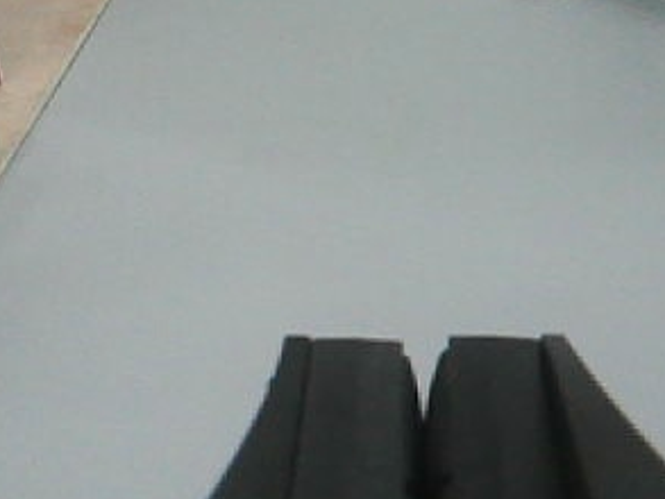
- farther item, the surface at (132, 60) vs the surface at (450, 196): The surface at (132, 60).
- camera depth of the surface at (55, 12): 2.28 m.
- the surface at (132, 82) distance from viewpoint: 2.05 m.
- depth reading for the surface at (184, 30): 2.21 m.
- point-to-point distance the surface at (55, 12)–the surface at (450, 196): 1.01 m.
